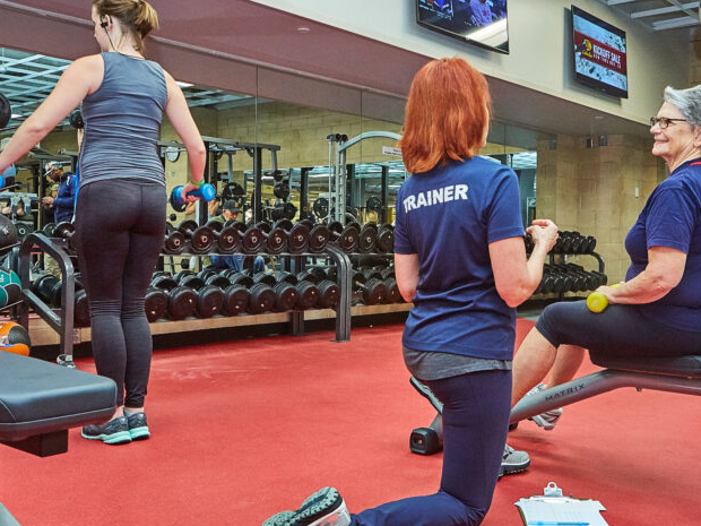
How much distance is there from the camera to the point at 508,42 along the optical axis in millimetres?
6512

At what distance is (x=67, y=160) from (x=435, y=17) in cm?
293

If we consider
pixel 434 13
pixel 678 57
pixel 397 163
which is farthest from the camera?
pixel 678 57

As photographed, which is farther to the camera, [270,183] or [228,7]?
[270,183]

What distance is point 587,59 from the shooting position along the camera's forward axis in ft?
24.6

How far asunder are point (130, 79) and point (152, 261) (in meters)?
0.60

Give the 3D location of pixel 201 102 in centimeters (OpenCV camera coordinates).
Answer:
(-123, -133, 617)

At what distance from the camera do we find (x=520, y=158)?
968cm

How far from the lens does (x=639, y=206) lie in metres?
9.94

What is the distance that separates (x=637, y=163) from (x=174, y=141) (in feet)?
22.0

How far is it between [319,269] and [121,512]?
4.12 m

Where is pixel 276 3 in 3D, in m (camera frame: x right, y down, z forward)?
(-0.46, -1.62, 4.62)

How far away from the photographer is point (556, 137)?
984 centimetres

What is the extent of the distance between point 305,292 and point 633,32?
566cm

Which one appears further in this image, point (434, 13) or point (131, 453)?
point (434, 13)

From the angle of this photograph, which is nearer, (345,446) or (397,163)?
(345,446)

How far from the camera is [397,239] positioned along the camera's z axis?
1780 millimetres

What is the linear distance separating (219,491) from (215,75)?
4.69 metres

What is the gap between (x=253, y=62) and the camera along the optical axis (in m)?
6.29

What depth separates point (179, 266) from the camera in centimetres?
594

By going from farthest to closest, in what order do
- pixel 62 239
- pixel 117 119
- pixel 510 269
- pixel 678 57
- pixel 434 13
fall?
pixel 678 57 → pixel 434 13 → pixel 62 239 → pixel 117 119 → pixel 510 269

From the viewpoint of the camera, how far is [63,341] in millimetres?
3759

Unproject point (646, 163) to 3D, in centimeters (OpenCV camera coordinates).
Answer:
(405, -136, 1003)
